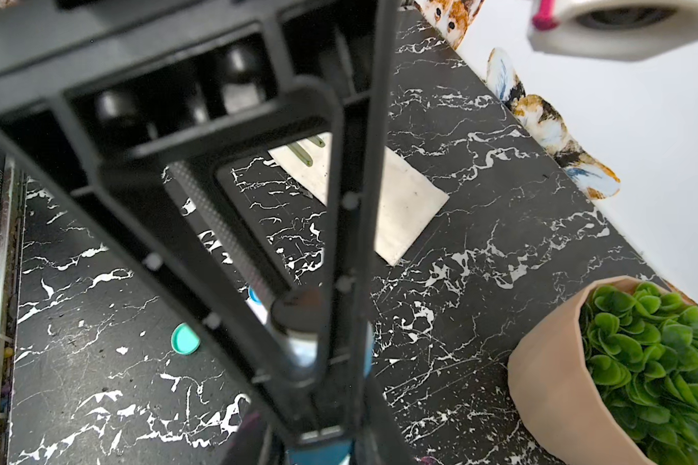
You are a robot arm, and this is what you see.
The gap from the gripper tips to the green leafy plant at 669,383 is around 296 millimeters.
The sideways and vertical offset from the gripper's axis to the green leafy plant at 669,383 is 245 millimeters right and 136 millimeters down.
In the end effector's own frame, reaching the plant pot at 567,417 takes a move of 182 millimeters right, 169 millimeters down and 93 millimeters forward.
